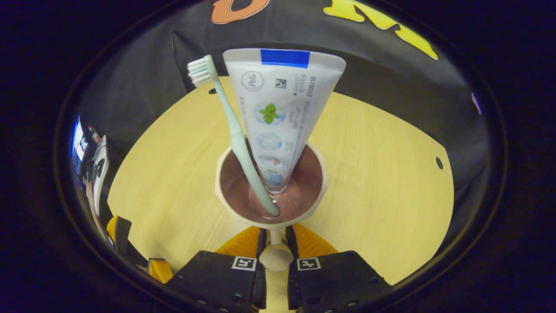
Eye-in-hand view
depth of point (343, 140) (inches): 11.1
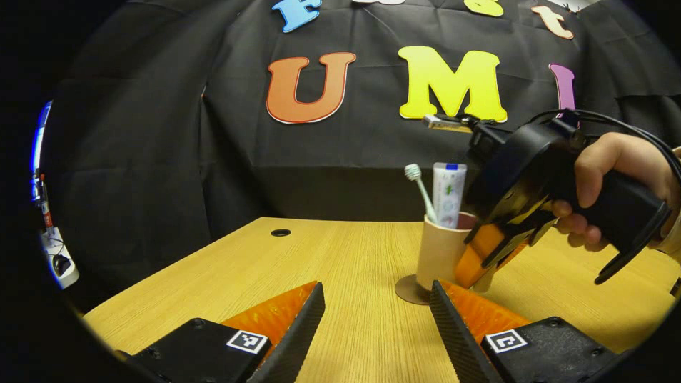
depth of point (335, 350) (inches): 6.9
